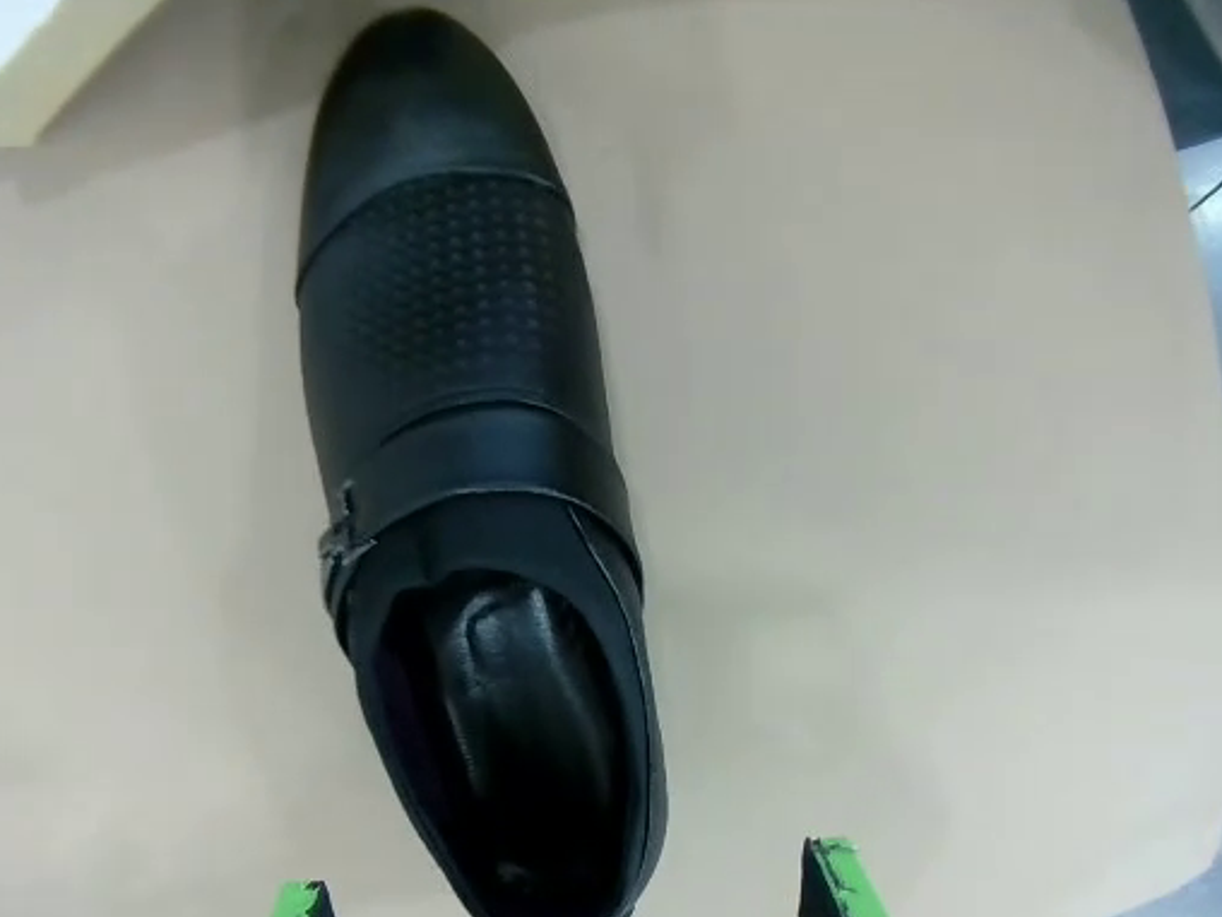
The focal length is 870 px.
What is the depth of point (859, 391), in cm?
26.9
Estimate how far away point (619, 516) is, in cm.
20.9
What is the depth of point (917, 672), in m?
0.29
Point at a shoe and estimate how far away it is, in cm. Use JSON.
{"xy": [479, 547], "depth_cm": 17.6}
